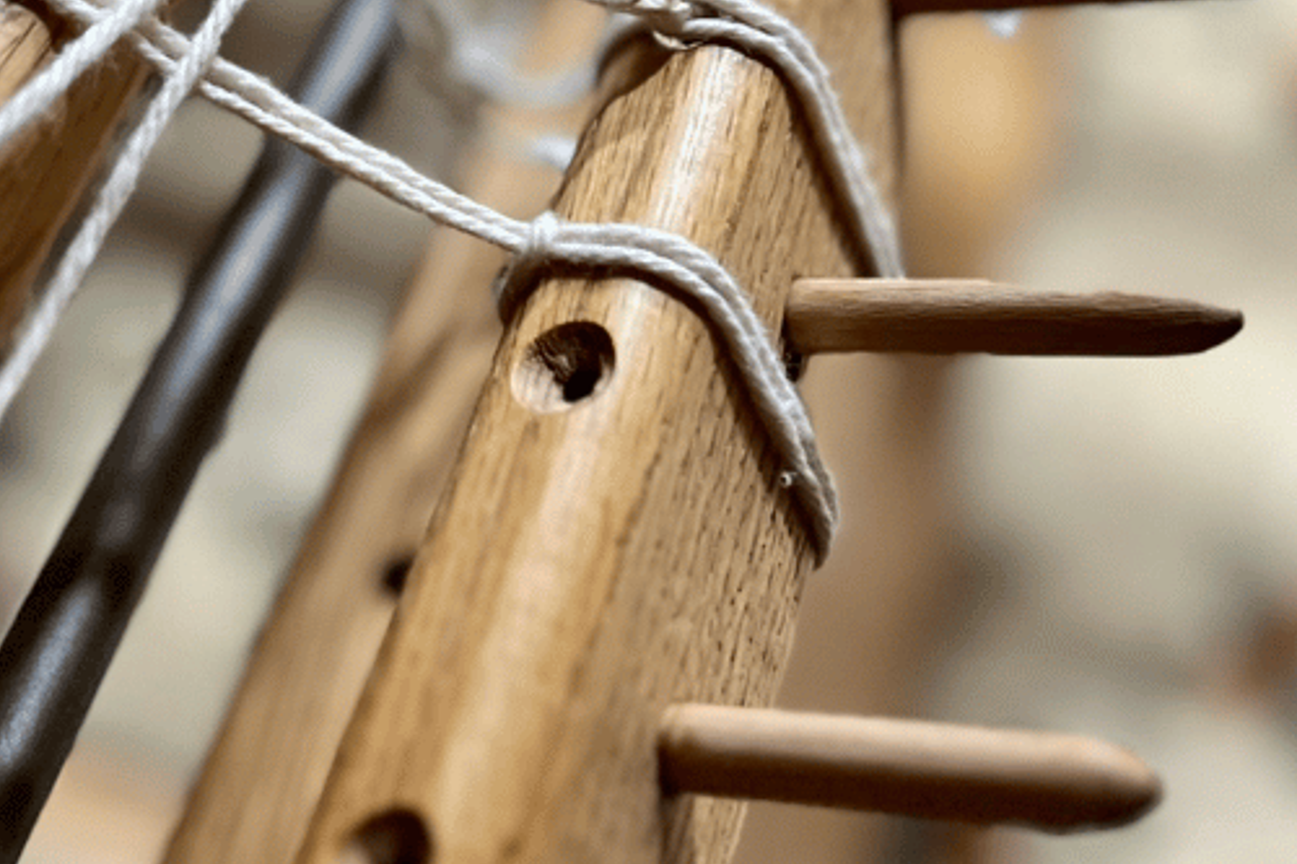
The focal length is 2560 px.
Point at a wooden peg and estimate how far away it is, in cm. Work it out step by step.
Pixel: (904, 769)
Edge pixels: (654, 743), (1160, 792)
Span in pixels = √((1160 - 654)² + (792 - 743)²) = 508 px
Real span ≈ 5.5 cm
Distance from the camera = focal length · real span / span in pixels = 2560 · 5.5 / 508 = 27.7 cm
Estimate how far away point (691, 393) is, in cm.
30.9
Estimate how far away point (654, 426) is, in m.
0.302
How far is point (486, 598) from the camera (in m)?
0.287
